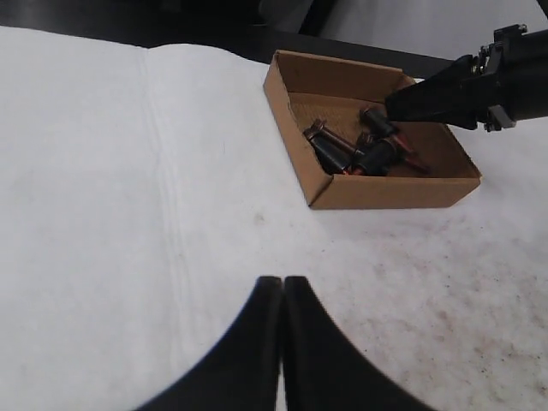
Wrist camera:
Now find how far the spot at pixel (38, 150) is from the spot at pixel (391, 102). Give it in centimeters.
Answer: Roughly 28.0 centimeters.
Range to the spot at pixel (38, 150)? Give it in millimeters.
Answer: About 276 millimeters.
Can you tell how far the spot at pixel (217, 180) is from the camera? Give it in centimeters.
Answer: Depth: 31.3 centimeters.
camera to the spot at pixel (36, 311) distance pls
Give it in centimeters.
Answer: 21.5 centimeters.
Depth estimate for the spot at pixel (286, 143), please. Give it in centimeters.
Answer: Around 35.9 centimeters.
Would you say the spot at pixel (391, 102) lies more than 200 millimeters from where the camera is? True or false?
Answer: true
